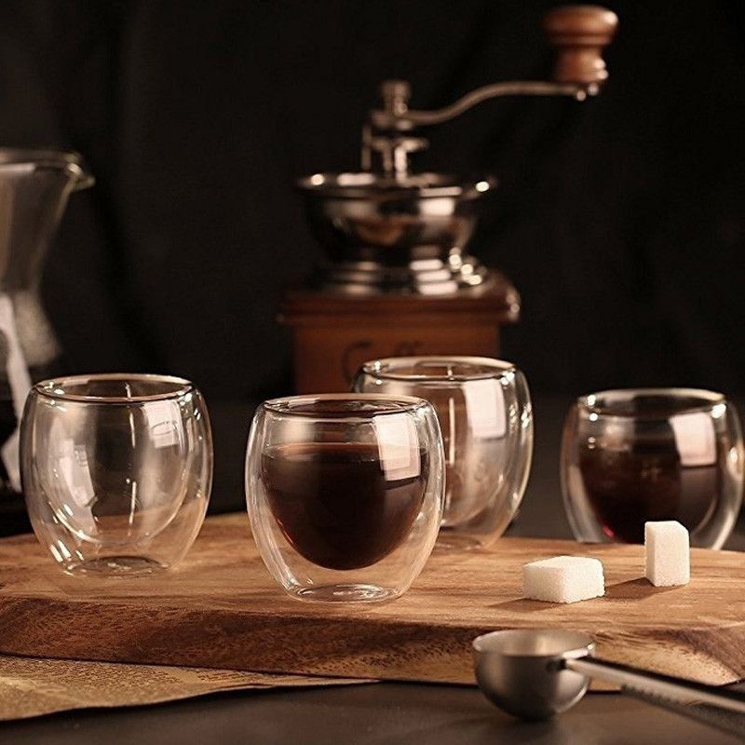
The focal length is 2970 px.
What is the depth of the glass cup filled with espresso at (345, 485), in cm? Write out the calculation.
Edge pixels: (344, 393), (345, 602)
Physical size ≈ 6.8 cm
Apparent size = √((345 − 344)² + (602 − 393)²) = 209 px
Depth = focal length × physical size ÷ apparent size = 2970 × 6.8 ÷ 209 = 96.6 cm
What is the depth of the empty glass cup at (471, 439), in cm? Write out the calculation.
Edge pixels: (445, 356), (445, 545)
Physical size ≈ 6.8 cm
Apparent size = 545 − 356 = 189 px
Depth = focal length × physical size ÷ apparent size = 2970 × 6.8 ÷ 189 = 106.9 cm
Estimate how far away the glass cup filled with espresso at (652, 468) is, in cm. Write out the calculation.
Edge pixels: (560, 468), (744, 468)
Physical size ≈ 6.8 cm
Apparent size = 744 − 560 = 184 px
Depth = focal length × physical size ÷ apparent size = 2970 × 6.8 ÷ 184 = 109.8 cm
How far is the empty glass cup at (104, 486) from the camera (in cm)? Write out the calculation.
Edge pixels: (114, 373), (114, 574)
Physical size ≈ 6.9 cm
Apparent size = 574 − 373 = 201 px
Depth = focal length × physical size ÷ apparent size = 2970 × 6.9 ÷ 201 = 102.0 cm
